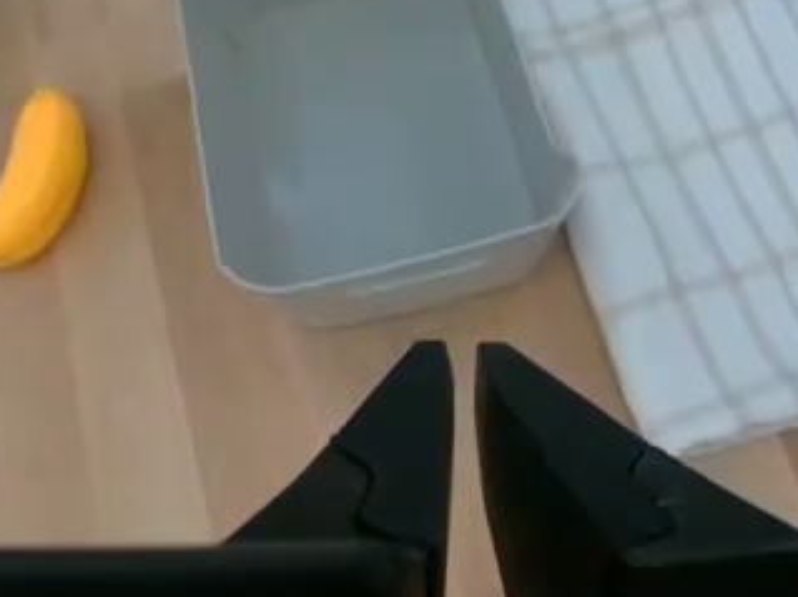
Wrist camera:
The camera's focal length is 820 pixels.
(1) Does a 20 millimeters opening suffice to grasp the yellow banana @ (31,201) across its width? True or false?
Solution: False
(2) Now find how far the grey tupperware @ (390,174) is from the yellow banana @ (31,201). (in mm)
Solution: 166 millimeters
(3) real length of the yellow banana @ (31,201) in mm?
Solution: 86 millimeters
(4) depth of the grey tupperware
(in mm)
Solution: 385 millimeters
